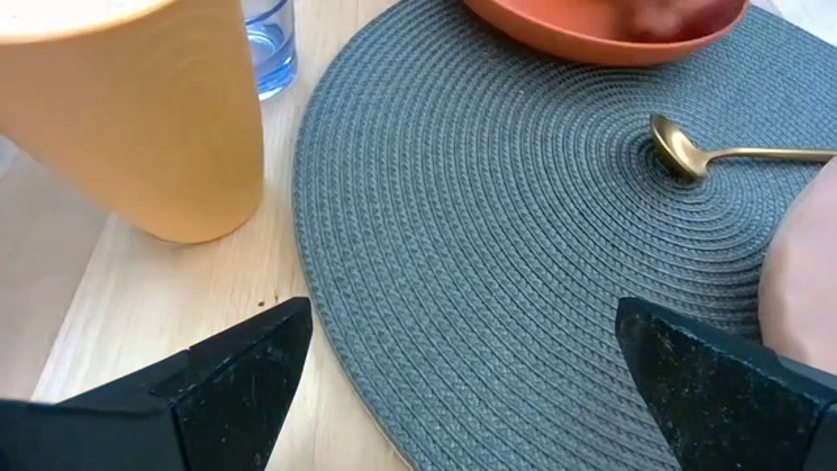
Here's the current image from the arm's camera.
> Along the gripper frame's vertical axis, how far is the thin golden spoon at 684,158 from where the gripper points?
The gripper should go 2.2 cm up.
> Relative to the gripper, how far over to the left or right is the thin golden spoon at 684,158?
It's 11.8 cm right.
